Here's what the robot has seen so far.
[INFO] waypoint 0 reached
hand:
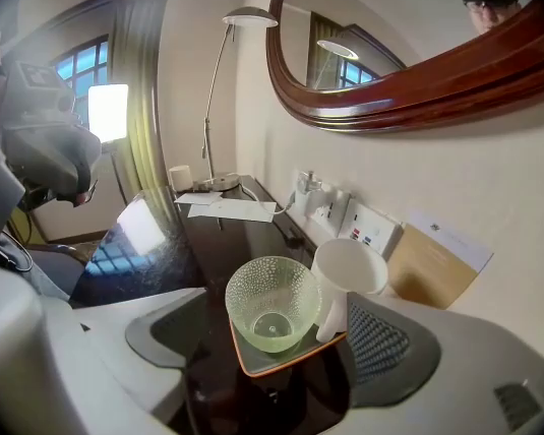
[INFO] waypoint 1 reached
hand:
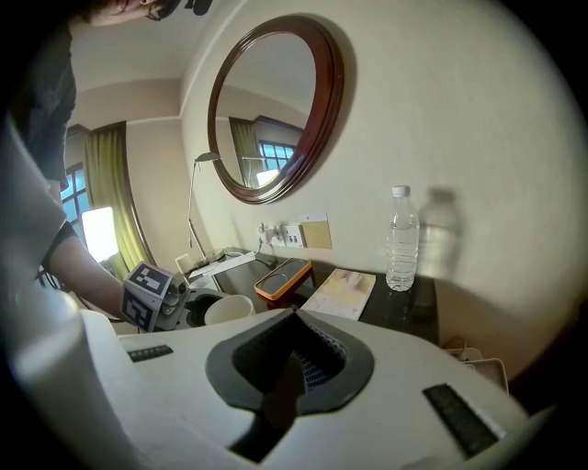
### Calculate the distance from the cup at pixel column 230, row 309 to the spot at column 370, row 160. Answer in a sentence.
The estimated distance from the spot at column 370, row 160 to the cup at pixel column 230, row 309 is 42.5 cm.

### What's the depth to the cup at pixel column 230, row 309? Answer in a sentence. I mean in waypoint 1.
Looking through the camera, the cup at pixel column 230, row 309 is about 22.4 cm away.

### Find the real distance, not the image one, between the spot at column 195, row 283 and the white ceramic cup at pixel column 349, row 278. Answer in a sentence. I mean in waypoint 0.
The direct distance between the spot at column 195, row 283 and the white ceramic cup at pixel column 349, row 278 works out to 24.2 cm.

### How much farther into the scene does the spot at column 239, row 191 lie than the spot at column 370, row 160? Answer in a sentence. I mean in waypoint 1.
With the spot at column 370, row 160 set to zero depth, the spot at column 239, row 191 sits at 33.1 cm.

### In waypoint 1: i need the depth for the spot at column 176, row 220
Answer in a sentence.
From where the picture was taken, the spot at column 176, row 220 is about 109.2 cm away.

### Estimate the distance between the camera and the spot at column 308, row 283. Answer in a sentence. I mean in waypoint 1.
The photo places the spot at column 308, row 283 at a depth of 38.3 cm.

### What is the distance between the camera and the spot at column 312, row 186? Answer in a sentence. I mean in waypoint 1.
The z-distance from the camera to the spot at column 312, row 186 is 39.1 cm.

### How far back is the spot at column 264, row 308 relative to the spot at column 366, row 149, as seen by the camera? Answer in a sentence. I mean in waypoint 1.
The difference in camera distance, the spot at column 264, row 308 minus the spot at column 366, row 149, is 6.2 cm.

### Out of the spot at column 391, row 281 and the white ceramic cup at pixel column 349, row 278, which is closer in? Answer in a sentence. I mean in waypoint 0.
For the spot at column 391, row 281 versus the white ceramic cup at pixel column 349, row 278, closer to the camera is the white ceramic cup at pixel column 349, row 278.

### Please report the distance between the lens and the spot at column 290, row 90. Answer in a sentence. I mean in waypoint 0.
Measured from the camera, the spot at column 290, row 90 is 29.7 cm away.

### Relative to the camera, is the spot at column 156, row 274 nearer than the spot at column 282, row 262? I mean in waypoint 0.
No

